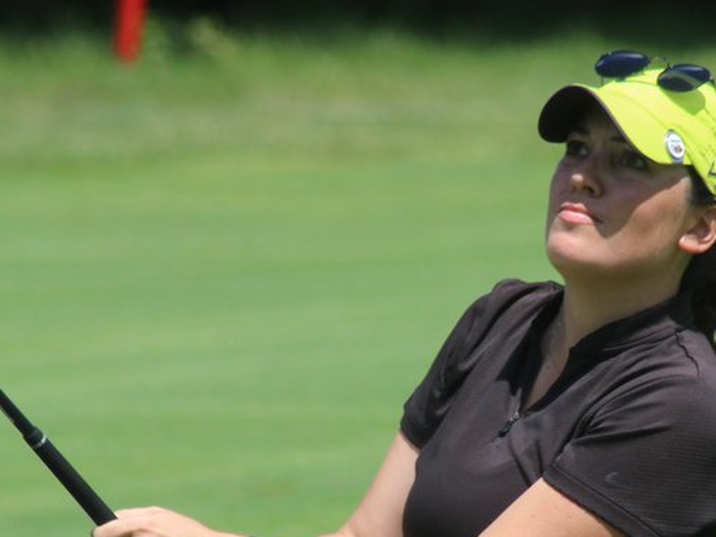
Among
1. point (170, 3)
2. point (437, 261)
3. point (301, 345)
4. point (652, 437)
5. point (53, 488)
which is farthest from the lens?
point (170, 3)

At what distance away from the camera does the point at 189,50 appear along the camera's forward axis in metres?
55.1

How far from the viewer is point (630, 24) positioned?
61808mm

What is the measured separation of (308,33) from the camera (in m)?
56.6

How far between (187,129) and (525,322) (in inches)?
1408

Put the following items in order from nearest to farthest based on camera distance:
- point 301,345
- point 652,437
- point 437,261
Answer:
1. point 652,437
2. point 301,345
3. point 437,261

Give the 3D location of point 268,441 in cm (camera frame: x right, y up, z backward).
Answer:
(-35, -68, -2000)

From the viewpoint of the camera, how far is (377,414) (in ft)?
69.1

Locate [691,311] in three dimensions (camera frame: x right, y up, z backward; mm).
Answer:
(496, -63, -7526)

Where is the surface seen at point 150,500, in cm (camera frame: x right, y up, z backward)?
(-74, -83, -1817)

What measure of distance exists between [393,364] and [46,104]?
24.3 metres

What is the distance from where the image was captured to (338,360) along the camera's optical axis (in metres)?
23.5

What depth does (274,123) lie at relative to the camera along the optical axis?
44.5 meters

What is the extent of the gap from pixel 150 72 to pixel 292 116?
596 cm

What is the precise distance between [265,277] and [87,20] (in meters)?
28.4

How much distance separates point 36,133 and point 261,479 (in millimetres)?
24421

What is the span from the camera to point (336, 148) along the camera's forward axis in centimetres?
4138

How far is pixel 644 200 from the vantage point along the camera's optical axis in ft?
23.7

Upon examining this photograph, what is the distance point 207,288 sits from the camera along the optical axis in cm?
2782

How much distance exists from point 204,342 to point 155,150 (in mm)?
16513

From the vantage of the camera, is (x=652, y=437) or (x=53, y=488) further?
(x=53, y=488)

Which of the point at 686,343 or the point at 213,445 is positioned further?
the point at 213,445

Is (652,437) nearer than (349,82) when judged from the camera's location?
Yes
